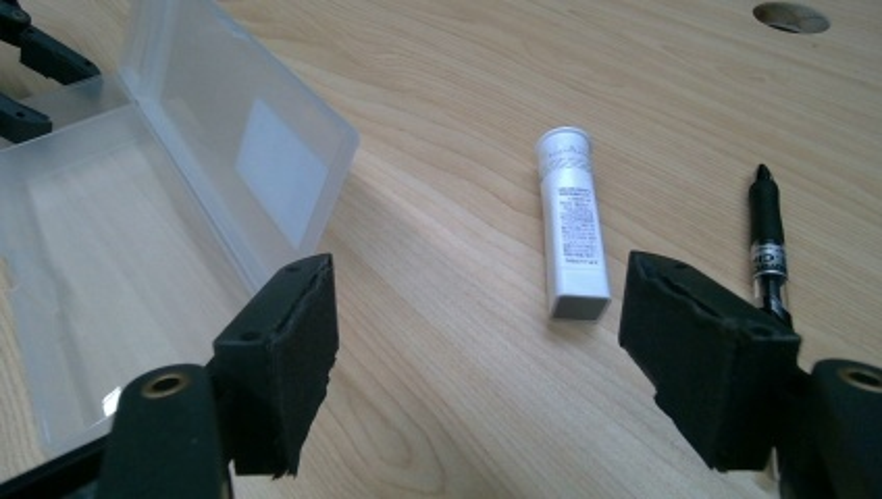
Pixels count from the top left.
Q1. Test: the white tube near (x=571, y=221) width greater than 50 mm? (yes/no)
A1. No

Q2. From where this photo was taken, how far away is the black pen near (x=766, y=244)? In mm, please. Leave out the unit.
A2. 186

